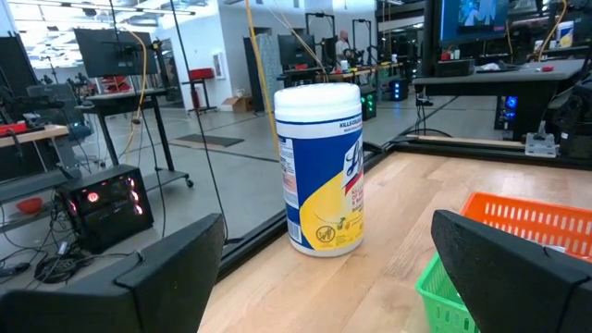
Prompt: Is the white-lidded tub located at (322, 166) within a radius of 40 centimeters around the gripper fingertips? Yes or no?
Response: Yes

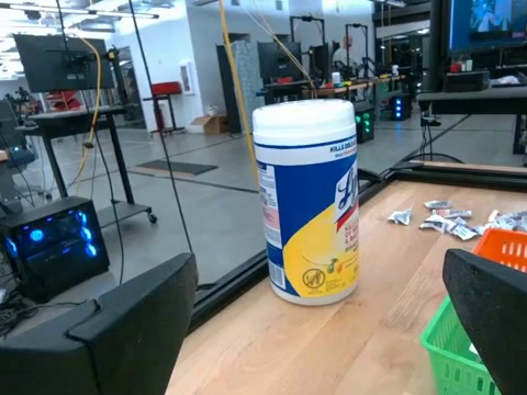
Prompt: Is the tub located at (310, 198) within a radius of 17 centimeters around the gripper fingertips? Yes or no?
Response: No

